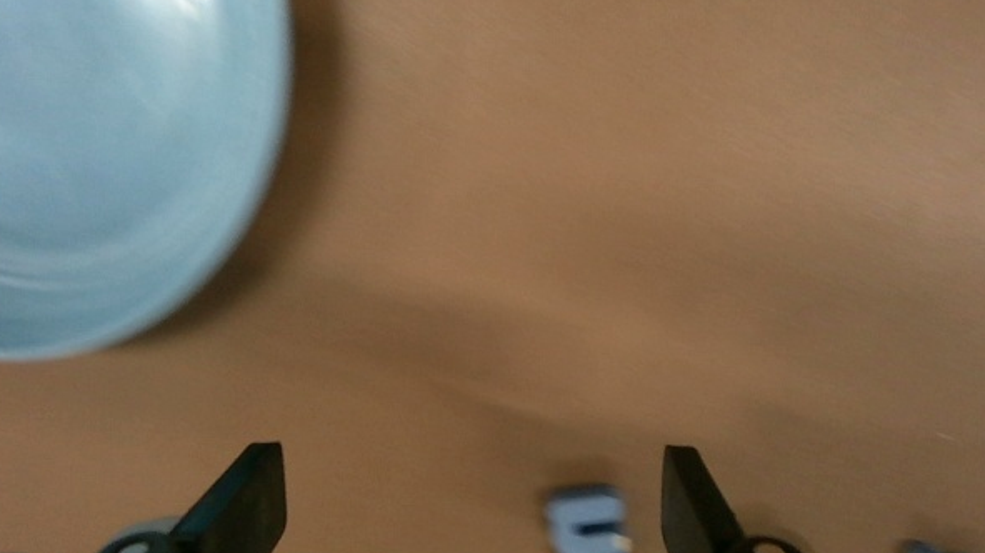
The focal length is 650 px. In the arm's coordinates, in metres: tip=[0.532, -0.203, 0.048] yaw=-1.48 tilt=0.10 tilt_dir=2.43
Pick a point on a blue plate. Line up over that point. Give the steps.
Blue plate: pixel (132, 15)
Where the gripper would land: (494, 397)
Offset right in the picture ≈ -0.109 m
Offset up in the picture ≈ 0.126 m
Picture right, in the arm's axes = (cos(yaw), sin(yaw)) = (cos(-1.48), sin(-1.48)) = (0.091, -0.996)
Picture up, in the arm's axes = (-sin(yaw), cos(yaw)) = (0.996, 0.091)
Move = offset right × picture right + offset up × picture up = -0.109 × (0.091, -0.996) + 0.126 × (0.996, 0.091) = (0.116, 0.120) m
Target = tip + move = (0.532, -0.203) + (0.116, 0.120) = (0.648, -0.083) m
Distance to move = √(0.116² + 0.120²) = 0.167 m
Already lined up (within 0.02 m)? 0.167 ≥ 0.02, so no
